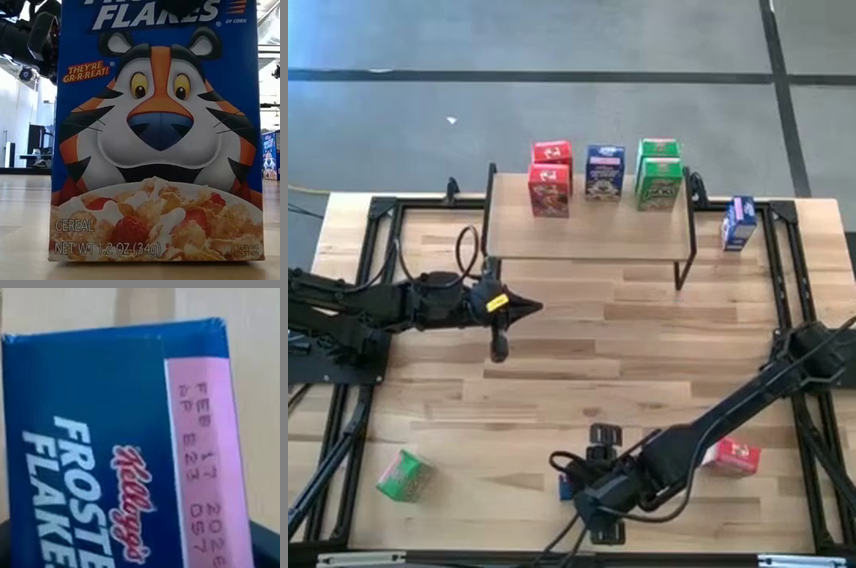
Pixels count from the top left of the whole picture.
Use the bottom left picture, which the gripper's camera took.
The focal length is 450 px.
The upright blue cereal box at (117, 497) and the spot at (94, 398) are 1.6 cm apart.
The camera sees the upright blue cereal box at (117, 497) at a depth of 7.1 cm.
Of the two, the spot at (250, 420) and the spot at (199, 416), the one nearest the camera is the spot at (199, 416).
The distance of the spot at (250, 420) from the spot at (40, 527) is about 15.0 cm.
In the comparison between the spot at (40, 527) and the spot at (36, 305), the closer to the camera is the spot at (40, 527).
The direct distance between the spot at (172, 464) and the spot at (36, 305) works out to 16.1 cm.
The distance from the camera to the spot at (172, 464) is 7.1 cm.
By my estimate, the spot at (265, 565) is 8.2 cm from the camera.
